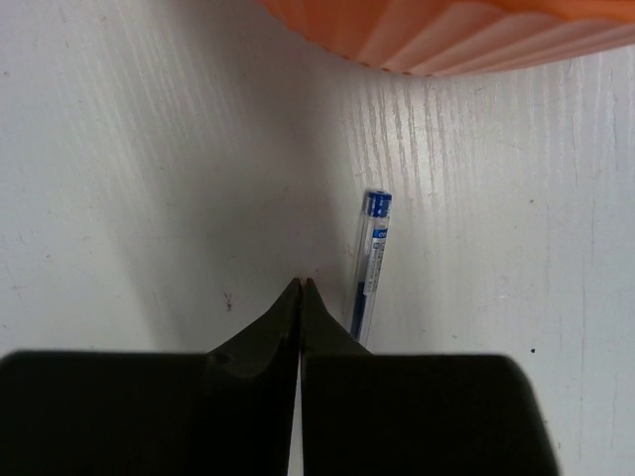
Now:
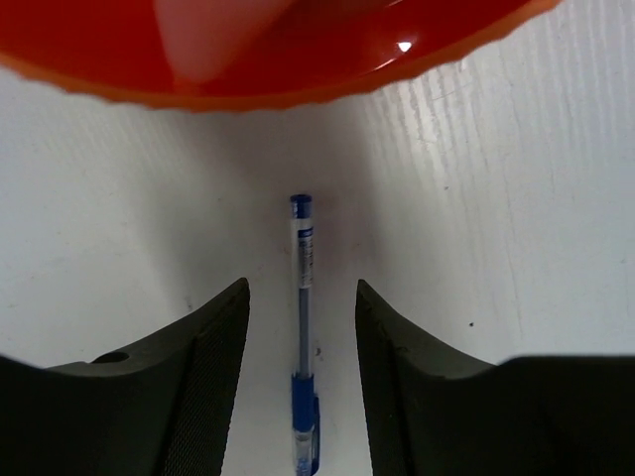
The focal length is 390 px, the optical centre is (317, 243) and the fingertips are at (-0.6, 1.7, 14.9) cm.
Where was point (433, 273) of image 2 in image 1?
[502, 290]
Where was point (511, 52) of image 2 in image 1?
[620, 64]
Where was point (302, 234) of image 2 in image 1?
[377, 234]
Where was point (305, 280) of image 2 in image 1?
[371, 286]
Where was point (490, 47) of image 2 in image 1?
[601, 57]
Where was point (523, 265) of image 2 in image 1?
[596, 290]
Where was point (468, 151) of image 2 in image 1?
[561, 164]
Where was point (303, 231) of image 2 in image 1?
[378, 231]
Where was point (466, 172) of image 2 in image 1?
[556, 185]
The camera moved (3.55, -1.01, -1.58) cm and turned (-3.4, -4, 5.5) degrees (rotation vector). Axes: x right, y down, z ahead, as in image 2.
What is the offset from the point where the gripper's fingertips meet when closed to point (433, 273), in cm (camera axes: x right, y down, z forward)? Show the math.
Same point in image 1: (502, 290)
Lens distortion: small
Corrected for the turn = (502, 290) rotated by (3.4, 4, -5.5) degrees = (538, 248)
Shift in x = 538 − 433 = 105 px
Pixels from centre = 538 − 317 = 221 px
Depth = (focal length × move right − pixels from centre × move ahead) / shift = (390 × 3.55 − 221 × (-1.58)) / 105 = (1384.5 − (-349.18)) / 105 = 1733.68 / 105 = 16.5 cm
Right of the camera = (x − centre x) × depth / focal length = (433 − 317) × 16.5 / 390 = 4.9 cm
Down from the camera = (y − centre y) × depth / focal length = (273 − 243) × 16.5 / 390 = 1.3 cm
From the fingertips = (right, down, depth) − fingertips = (4.9, 1.3, 16.5) − (-0.6, 1.7, 14.9) = (5.5, -0.4, 1.6) cm
Would the fingertips close on that exact spot? no
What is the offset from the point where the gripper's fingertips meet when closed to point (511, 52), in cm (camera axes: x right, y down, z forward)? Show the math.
Same point in image 1: (620, 64)
Lens distortion: small
Corrected for the turn = (620, 64) rotated by (3.4, 4, -5.5) degrees = (656, -9)
Shift in x = 656 − 511 = 145 px
Pixels from centre = 656 − 317 = 339 px
Depth = (focal length × move right − pixels from centre × move ahead) / shift = (390 × 3.55 − 339 × (-1.58)) / 145 = (1384.5 − (-535.62)) / 145 = 1920.12 / 145 = 13.2 cm
Right of the camera ≈ 6.7 cm
Down from the camera ≈ -6.6 cm
From the fingertips = (right, down, depth) − fingertips = (6.7, -6.6, 13.2) − (-0.6, 1.7, 14.9) = (7.3, -8.3, -1.7) cm
Would the fingertips close on that exact spot? no
